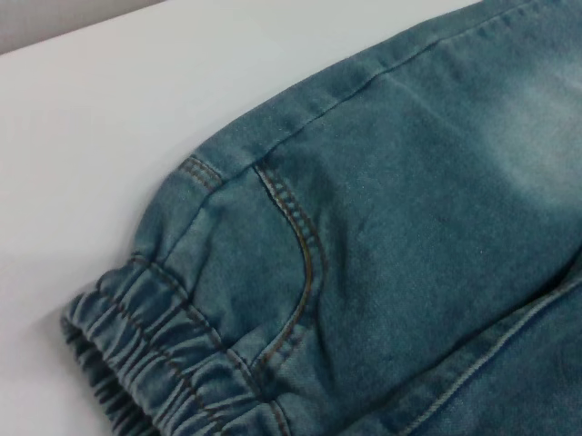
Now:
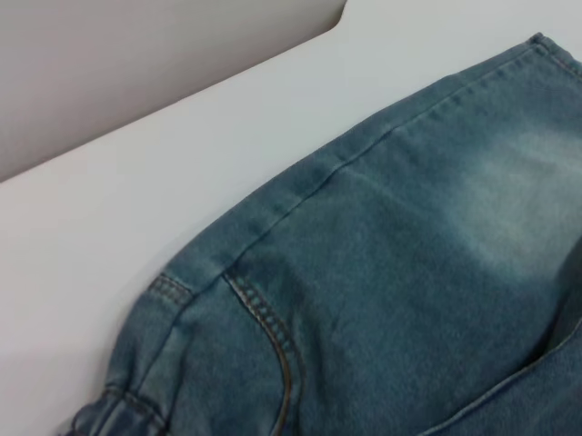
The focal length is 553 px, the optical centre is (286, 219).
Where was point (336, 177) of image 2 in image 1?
[375, 83]
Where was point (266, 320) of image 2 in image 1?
[293, 214]
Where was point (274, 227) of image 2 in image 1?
[307, 125]
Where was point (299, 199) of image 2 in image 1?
[336, 101]
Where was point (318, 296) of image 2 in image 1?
[347, 198]
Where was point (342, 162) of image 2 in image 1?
[383, 68]
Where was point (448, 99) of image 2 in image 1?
[498, 18]
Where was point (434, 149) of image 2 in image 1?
[478, 67]
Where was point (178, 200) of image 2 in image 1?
[213, 85]
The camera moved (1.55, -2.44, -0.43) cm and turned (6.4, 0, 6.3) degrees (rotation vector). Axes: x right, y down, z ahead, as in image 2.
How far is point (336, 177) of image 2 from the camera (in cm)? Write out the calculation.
Match in image 1: (375, 83)
Lens distortion: small
Without the rotation = (375, 83) rotated by (-6.4, 0, -6.3) degrees = (361, 138)
Disparity in y = 138 − 177 = -39 px
Pixels from centre = 138 − 219 = -81 px
Depth = (focal length × move down − pixels from centre × move ahead) ÷ disparity = (553 × (-2.44) − (-81) × (-0.43)) ÷ (-39) = (-1349.32 − 34.83) ÷ (-39) = -1384.15 ÷ (-39) = 35.5 cm
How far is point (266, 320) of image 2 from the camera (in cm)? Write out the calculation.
Match in image 1: (293, 214)
Lens distortion: small
Without the rotation = (293, 214) rotated by (-6.4, 0, -6.3) degrees = (296, 275)
Disparity in y = 275 − 320 = -45 px
Pixels from centre = 275 − 219 = 56 px
Depth = (focal length × move down − pixels from centre × move ahead) ÷ disparity = (553 × (-2.44) − 56 × (-0.43)) ÷ (-45) = (-1349.32 − (-24.08)) ÷ (-45) = -1325.24 ÷ (-45) = 29.4 cm
